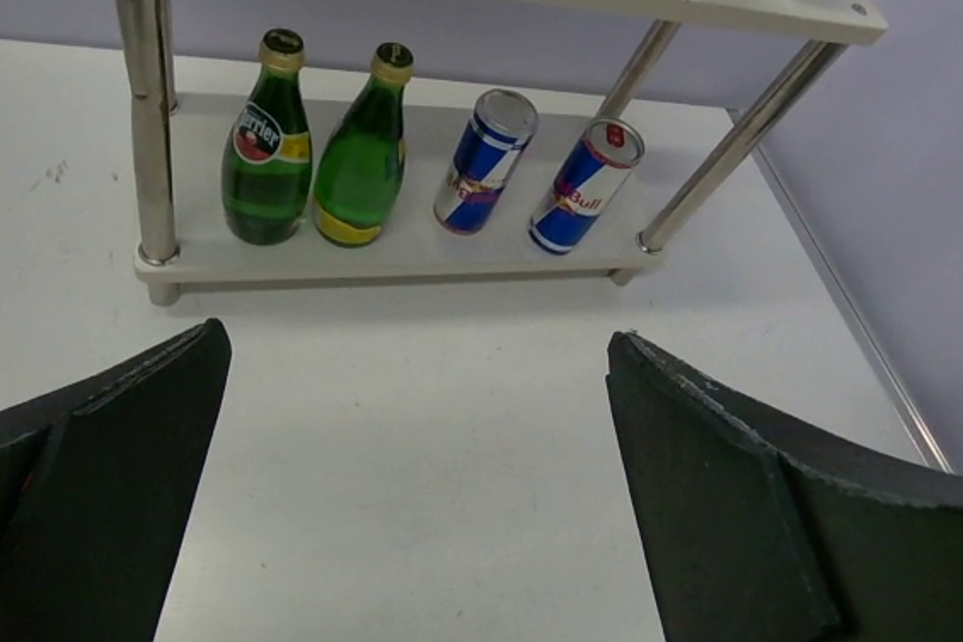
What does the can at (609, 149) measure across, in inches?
I'd put it at 1.9 in.
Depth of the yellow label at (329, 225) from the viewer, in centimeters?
Somewhere near 54.4 cm.
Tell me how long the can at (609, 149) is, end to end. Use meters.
It's 0.135 m long.
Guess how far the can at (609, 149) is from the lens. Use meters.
It's roughly 0.535 m from the lens.
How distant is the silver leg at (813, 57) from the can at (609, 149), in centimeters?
I get 15.8 cm.
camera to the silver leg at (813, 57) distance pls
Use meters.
It's 0.480 m away.
